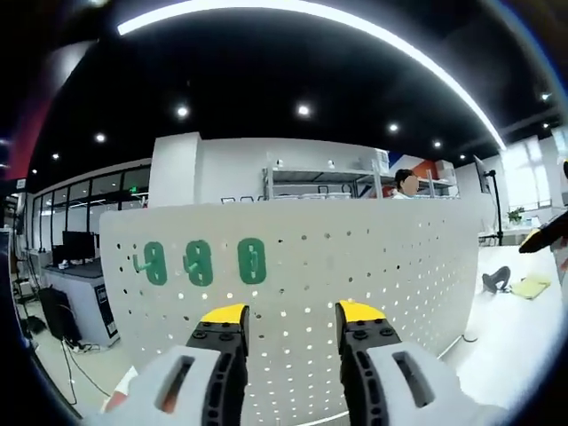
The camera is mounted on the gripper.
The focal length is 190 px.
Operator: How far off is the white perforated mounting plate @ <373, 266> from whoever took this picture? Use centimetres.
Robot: 20.0 cm from the camera.
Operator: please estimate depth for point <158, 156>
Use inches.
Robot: Somewhere near 82.2 in.
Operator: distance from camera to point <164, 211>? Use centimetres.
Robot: Roughly 15.6 cm from the viewpoint.
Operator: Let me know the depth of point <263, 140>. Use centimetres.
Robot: Around 276.7 cm.
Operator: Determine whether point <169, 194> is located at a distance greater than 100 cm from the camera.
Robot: Yes.
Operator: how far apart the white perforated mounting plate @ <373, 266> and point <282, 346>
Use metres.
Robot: Close to 0.138 m.
